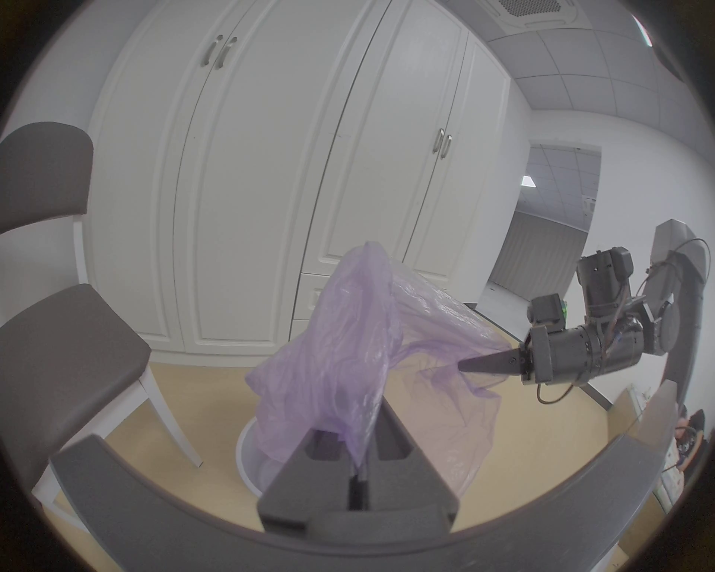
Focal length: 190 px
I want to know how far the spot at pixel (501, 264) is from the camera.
Around 5185 mm
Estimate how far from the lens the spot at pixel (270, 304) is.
Around 623 mm
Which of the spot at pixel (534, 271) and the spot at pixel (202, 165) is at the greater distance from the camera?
The spot at pixel (534, 271)
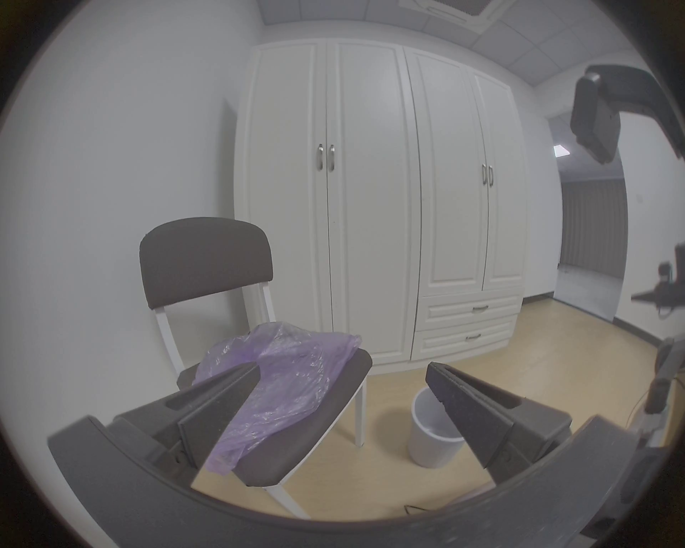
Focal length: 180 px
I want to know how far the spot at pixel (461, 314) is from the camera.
Around 858 mm
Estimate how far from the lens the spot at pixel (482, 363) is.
Around 878 mm
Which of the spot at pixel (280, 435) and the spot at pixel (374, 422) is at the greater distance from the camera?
The spot at pixel (374, 422)
